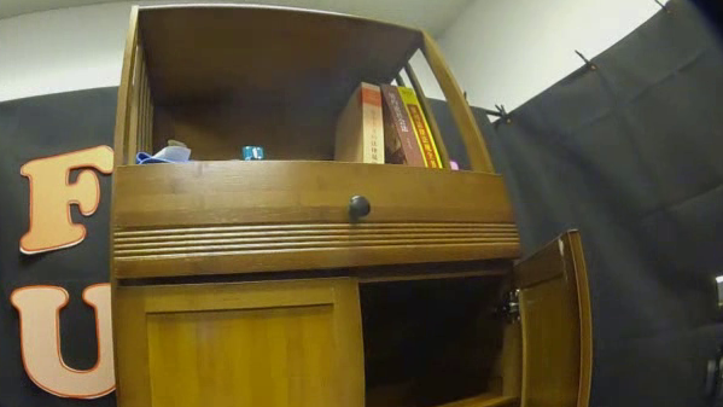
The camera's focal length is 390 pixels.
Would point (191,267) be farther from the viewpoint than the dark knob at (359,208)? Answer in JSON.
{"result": false}
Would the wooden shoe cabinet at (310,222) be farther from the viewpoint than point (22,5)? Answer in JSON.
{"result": false}
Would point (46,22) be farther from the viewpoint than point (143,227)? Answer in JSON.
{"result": true}
